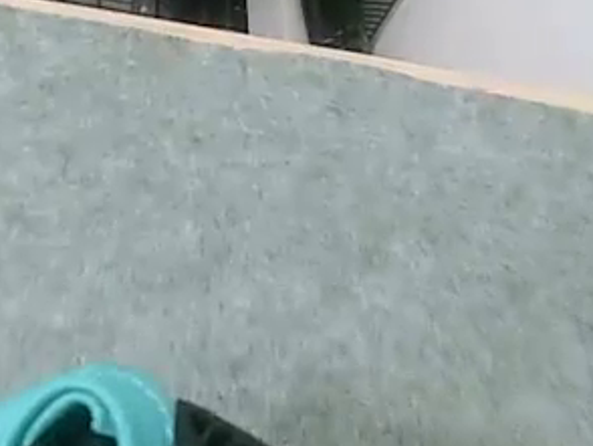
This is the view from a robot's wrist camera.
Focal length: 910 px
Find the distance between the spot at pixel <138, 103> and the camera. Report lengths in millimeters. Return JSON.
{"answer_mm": 353}
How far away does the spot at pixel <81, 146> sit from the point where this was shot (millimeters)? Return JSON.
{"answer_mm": 335}
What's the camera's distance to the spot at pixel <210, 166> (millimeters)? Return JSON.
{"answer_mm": 348}
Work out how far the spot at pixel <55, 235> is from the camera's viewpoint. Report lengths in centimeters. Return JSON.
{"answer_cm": 31.1}
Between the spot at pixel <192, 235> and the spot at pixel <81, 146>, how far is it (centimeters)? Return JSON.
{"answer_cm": 5.3}
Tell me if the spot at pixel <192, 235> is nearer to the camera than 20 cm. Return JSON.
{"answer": false}
